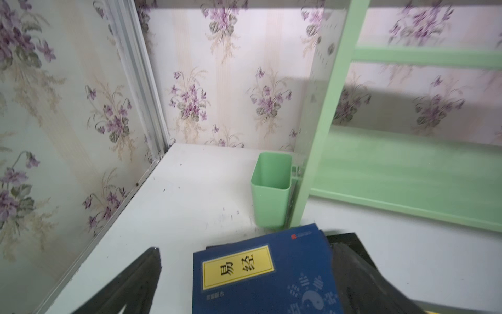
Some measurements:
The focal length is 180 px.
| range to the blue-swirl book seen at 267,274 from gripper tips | 168 mm. |
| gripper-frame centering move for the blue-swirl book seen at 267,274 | 25 mm to the right, then 146 mm down. |
